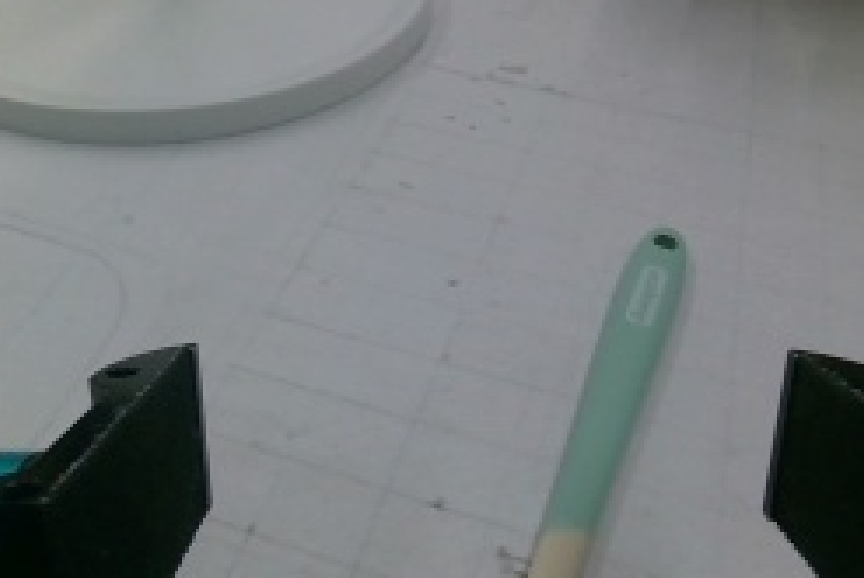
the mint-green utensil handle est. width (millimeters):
14
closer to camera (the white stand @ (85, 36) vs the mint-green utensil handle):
mint-green utensil handle
